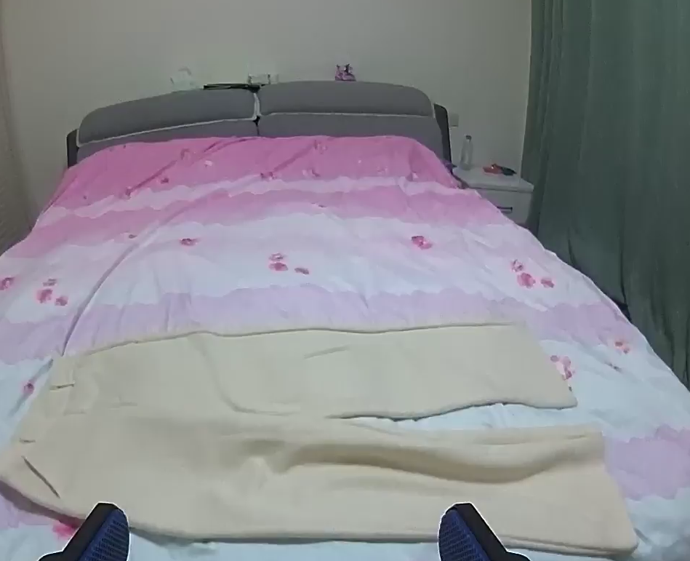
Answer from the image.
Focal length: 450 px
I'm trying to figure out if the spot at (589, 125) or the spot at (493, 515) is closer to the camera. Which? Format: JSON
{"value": "spot at (493, 515)"}

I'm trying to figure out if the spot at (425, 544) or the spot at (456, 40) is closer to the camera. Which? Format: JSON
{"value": "spot at (425, 544)"}

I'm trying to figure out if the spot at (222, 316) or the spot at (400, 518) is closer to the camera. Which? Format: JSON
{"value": "spot at (400, 518)"}

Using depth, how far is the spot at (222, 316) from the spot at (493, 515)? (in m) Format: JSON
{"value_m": 0.575}

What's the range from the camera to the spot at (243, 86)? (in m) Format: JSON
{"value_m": 2.065}

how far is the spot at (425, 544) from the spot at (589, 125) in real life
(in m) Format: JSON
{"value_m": 2.022}

